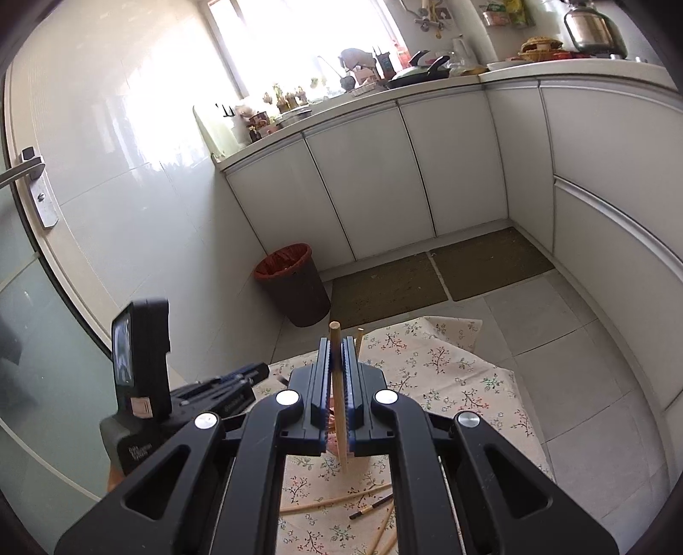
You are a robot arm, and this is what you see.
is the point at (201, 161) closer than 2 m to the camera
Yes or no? Yes
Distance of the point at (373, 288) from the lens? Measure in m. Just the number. 1.192
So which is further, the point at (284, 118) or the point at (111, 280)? point at (284, 118)
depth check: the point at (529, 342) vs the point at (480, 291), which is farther point at (480, 291)
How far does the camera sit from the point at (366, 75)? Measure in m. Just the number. 1.140
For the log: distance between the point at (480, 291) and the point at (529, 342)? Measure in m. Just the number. 0.303
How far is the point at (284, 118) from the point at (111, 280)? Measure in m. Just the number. 1.253
